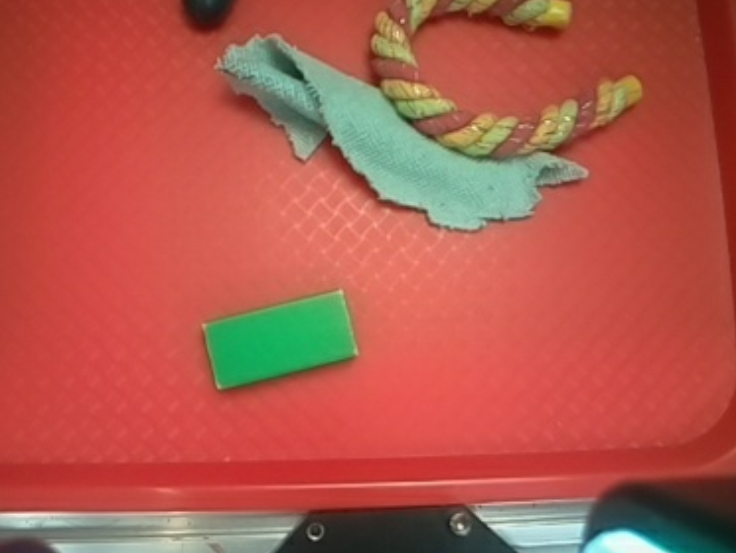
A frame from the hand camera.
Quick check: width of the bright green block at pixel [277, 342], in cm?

2.8 centimetres.

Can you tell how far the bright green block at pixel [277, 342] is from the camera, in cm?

26.7 centimetres.

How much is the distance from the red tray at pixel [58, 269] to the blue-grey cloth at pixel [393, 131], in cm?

15.2 centimetres.

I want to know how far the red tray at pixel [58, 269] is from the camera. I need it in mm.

274 millimetres.

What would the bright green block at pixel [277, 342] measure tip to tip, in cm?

6.1 centimetres.

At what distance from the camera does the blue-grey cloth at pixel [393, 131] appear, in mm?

263 millimetres.

